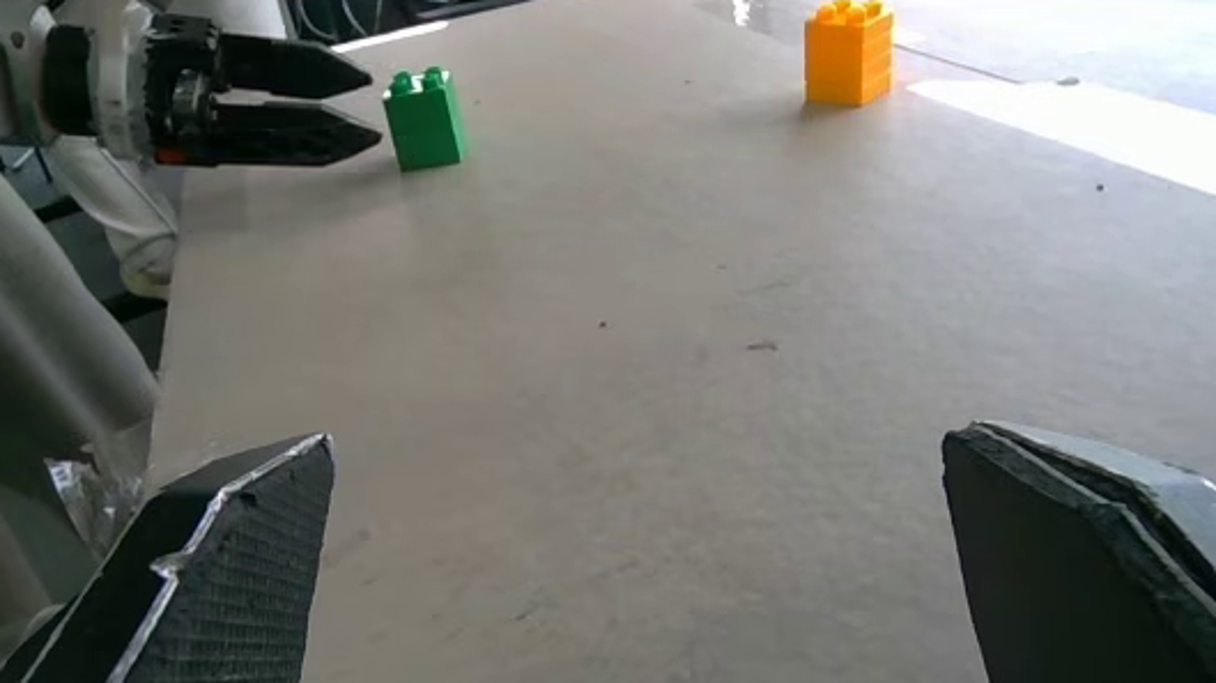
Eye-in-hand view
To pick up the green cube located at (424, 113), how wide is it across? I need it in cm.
3.5 cm
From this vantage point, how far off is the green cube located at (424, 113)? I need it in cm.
43.0 cm
